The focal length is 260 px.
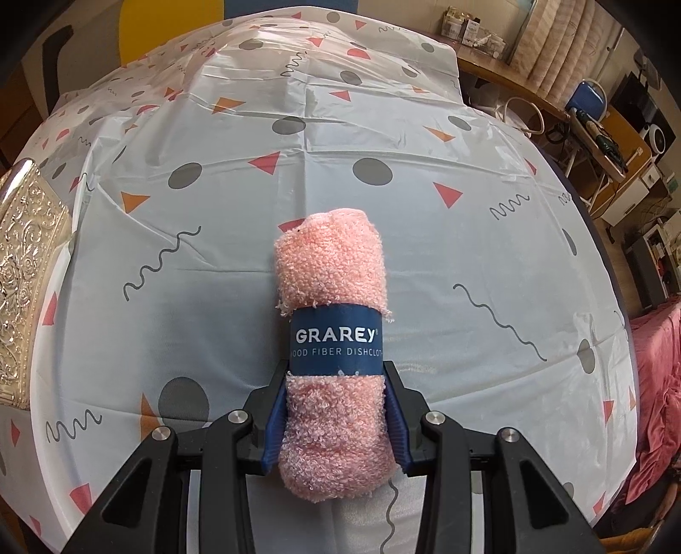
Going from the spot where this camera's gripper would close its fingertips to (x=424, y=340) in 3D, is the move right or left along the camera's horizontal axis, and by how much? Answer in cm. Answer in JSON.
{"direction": "right", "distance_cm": 4.8}

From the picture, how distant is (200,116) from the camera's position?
189 millimetres

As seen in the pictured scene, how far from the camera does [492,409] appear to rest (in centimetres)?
12.2

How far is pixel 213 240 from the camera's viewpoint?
0.151 metres

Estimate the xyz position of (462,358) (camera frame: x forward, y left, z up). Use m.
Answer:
(0.134, -0.074, -0.035)

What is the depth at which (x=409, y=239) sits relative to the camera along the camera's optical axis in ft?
0.535

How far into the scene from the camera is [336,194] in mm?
172

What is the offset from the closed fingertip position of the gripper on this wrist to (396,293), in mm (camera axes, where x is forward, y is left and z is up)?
(18, -35, 39)

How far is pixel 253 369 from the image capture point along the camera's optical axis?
124 millimetres

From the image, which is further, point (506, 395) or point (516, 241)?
point (516, 241)

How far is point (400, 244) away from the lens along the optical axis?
0.161 metres

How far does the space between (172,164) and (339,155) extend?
147 mm

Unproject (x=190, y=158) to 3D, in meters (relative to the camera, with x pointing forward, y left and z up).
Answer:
(0.180, 0.126, 0.121)

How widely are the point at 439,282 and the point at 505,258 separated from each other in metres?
0.069

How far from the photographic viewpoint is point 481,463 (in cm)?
6.2

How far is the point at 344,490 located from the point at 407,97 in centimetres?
37.5

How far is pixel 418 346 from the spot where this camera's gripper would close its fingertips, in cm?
4.6

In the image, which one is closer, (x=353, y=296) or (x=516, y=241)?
(x=353, y=296)

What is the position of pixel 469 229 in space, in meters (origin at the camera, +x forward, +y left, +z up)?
(0.173, -0.101, 0.051)

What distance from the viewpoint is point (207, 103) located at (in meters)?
0.191

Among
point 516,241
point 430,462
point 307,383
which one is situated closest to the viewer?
point 430,462

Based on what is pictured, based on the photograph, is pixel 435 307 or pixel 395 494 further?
pixel 435 307

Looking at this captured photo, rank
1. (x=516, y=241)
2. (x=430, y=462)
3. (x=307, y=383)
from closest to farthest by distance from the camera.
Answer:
(x=430, y=462) → (x=307, y=383) → (x=516, y=241)

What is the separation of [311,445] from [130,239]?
0.184 m

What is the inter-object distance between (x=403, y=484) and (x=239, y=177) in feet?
0.735

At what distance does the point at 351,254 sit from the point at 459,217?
0.119 meters

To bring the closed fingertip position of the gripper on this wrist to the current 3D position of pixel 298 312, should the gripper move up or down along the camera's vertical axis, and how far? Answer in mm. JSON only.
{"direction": "up", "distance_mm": 30}
